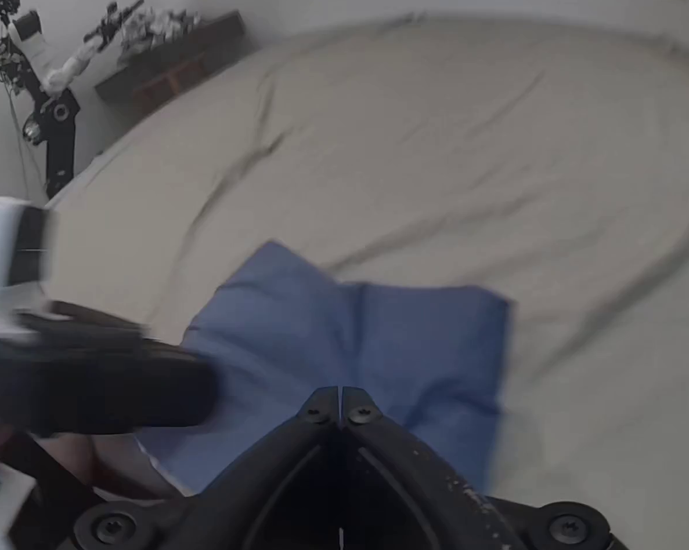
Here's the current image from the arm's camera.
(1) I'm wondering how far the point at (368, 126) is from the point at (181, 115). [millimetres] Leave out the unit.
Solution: 695
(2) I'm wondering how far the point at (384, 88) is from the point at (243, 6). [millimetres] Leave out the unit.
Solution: 1473
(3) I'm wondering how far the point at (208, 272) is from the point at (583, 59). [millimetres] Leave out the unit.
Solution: 796
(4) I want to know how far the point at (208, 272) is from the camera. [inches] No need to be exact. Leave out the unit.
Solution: 13
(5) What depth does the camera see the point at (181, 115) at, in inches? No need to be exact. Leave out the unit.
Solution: 32
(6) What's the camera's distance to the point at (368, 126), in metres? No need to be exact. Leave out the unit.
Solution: 0.44
